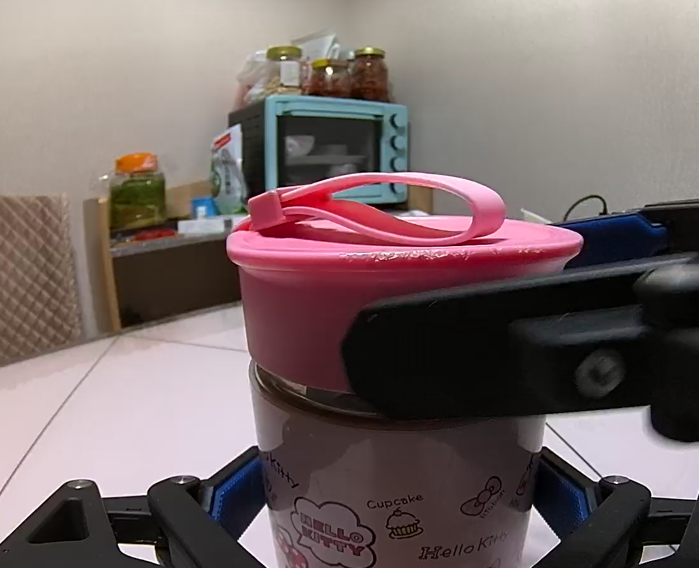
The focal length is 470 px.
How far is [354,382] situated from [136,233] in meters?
1.037

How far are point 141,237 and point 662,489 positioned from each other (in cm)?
98.3

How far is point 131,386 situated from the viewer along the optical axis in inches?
14.29

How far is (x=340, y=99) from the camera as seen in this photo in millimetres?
1171

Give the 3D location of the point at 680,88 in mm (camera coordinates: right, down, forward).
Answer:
(648, -425, 730)

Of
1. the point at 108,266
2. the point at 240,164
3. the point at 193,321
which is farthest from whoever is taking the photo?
the point at 240,164

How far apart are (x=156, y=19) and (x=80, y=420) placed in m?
1.218

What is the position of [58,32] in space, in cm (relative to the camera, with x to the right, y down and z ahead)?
(-78.1, -68.5, 94.9)

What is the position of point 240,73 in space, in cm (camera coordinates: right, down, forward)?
(-30.7, -58.1, 119.4)

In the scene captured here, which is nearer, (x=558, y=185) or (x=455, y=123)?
(x=558, y=185)

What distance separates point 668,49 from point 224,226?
3.333ft

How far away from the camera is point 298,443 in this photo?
93mm

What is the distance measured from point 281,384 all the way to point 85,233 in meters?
1.210

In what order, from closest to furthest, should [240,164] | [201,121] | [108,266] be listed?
[108,266], [240,164], [201,121]

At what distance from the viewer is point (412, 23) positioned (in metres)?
1.257

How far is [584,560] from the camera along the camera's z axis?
2.38 inches

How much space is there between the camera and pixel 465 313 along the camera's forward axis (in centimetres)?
7.1

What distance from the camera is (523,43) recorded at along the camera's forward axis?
1001 mm

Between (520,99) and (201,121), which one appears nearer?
(520,99)

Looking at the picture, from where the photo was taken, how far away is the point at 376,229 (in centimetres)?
9.7

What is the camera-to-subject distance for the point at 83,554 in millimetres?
62

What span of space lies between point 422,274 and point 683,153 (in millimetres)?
979

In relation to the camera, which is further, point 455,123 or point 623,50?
point 455,123
